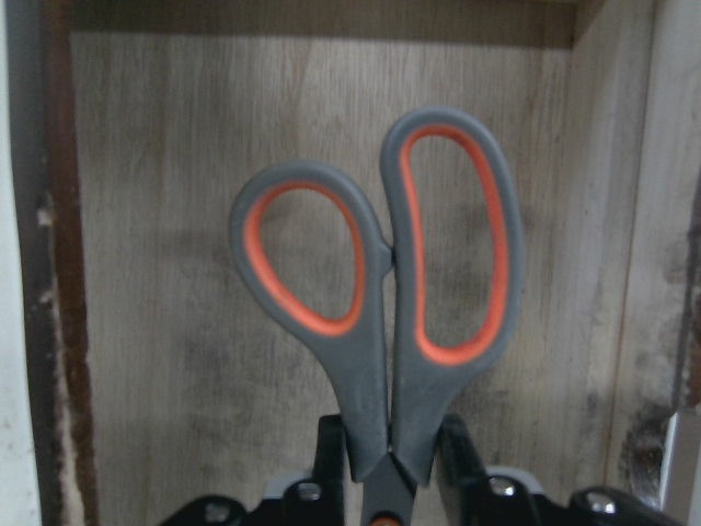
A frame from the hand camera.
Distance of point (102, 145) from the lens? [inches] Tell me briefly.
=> Around 7.7 in.
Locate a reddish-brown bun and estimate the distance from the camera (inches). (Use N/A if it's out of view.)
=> N/A
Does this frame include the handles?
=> yep
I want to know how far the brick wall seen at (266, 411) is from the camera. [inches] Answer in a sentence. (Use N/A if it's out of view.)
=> N/A
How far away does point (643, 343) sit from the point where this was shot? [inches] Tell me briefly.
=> 6.0 in, roughly.
